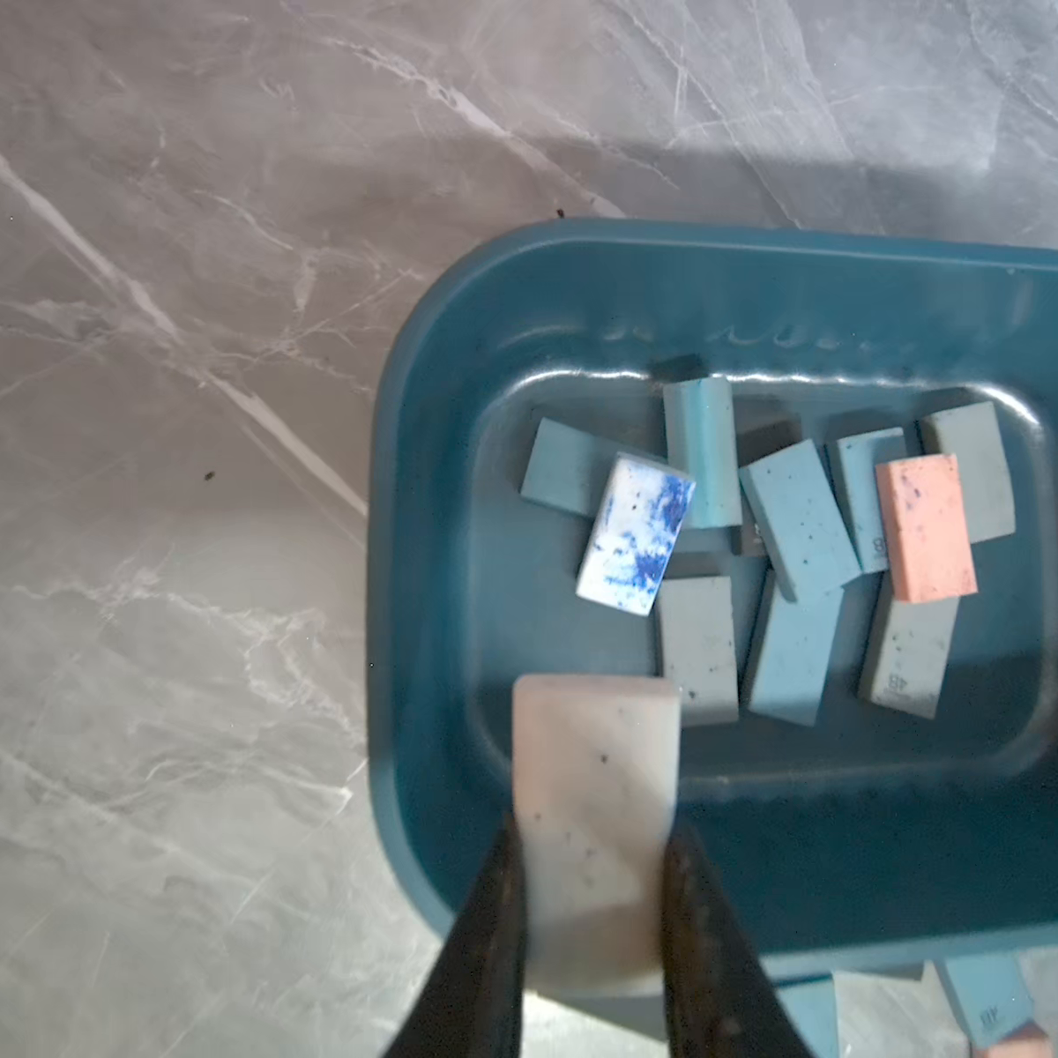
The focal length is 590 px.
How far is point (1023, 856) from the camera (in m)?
0.172
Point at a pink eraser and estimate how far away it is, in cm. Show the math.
Pixel: (920, 487)
Endpoints: (885, 535), (966, 522)
Size in the image = sqrt((966 - 885)**2 + (535 - 522)**2) = 82 px
True size ~ 2.7 cm
Depth = focal length * true size / size in the image = 590 * 2.7 / 82 = 19.4 cm
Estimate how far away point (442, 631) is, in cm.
17.5
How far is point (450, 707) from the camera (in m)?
0.180
